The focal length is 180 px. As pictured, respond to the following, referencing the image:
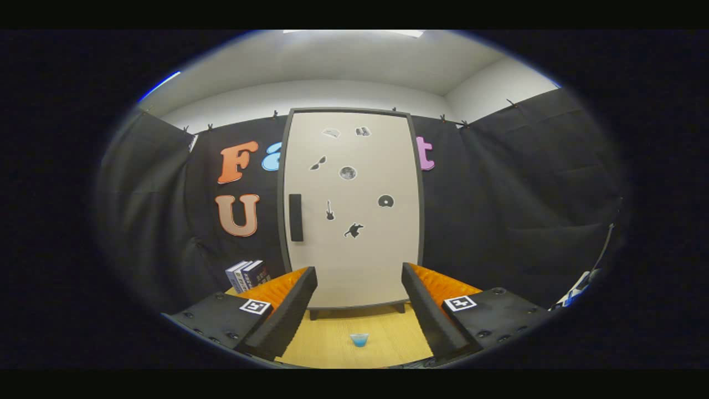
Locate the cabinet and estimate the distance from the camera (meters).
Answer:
[354,266], 0.465 meters

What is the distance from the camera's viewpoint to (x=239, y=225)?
0.877 meters

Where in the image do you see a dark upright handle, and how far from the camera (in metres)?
[295,216], 0.430 metres

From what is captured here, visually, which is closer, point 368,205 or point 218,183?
point 368,205

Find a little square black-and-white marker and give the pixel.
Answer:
(460, 303)

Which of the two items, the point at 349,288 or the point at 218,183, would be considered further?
the point at 218,183

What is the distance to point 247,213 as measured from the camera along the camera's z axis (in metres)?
0.891

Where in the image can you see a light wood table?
(332, 347)

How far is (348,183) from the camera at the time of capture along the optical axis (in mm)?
471

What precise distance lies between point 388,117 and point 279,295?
590 millimetres

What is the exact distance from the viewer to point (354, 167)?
477mm

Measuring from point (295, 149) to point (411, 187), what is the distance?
34.6 centimetres

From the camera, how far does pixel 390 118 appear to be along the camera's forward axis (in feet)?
1.677

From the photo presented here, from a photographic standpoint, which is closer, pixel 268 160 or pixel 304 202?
pixel 304 202

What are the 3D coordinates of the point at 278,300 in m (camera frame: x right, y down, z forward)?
(-0.048, 0.064, 0.087)

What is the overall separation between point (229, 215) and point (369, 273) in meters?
0.898

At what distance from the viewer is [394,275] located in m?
0.484

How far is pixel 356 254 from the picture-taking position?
467mm

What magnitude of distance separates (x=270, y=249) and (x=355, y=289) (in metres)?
0.653

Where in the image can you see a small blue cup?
[359, 340]

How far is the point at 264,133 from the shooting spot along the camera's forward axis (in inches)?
39.08

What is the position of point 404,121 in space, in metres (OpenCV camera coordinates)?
(0.146, -0.321, 0.520)
